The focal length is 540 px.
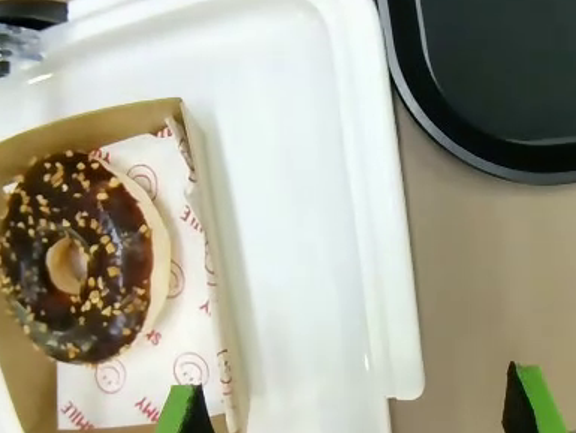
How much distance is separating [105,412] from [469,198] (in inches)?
7.76

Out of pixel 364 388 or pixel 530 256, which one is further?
pixel 364 388

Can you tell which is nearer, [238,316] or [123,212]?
[123,212]

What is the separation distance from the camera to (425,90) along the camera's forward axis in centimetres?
19.7

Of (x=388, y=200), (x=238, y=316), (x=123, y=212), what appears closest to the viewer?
(x=388, y=200)

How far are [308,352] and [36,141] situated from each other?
0.495 feet

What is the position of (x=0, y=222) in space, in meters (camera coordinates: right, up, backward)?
(-0.133, -0.002, -0.227)

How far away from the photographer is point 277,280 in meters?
0.224

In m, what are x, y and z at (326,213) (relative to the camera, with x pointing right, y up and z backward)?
(0.015, 0.001, -0.213)

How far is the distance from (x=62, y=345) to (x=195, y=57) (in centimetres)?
13.6

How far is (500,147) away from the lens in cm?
19.3

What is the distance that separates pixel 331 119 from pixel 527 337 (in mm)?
119

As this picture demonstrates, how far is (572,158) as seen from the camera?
0.606ft

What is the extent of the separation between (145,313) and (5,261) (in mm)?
74

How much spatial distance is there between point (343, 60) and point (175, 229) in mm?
104

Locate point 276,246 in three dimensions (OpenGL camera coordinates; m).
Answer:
(-0.005, -0.012, -0.222)

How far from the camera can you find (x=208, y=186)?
0.725ft

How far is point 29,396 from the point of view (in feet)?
0.814

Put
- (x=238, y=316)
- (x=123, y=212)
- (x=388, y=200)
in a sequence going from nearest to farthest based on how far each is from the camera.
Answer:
(x=388, y=200), (x=123, y=212), (x=238, y=316)

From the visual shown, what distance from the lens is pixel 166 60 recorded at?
0.740 ft

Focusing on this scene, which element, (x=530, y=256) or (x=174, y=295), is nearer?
(x=530, y=256)

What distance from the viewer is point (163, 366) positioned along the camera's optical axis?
0.805 feet

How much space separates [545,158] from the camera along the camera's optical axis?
0.188 m
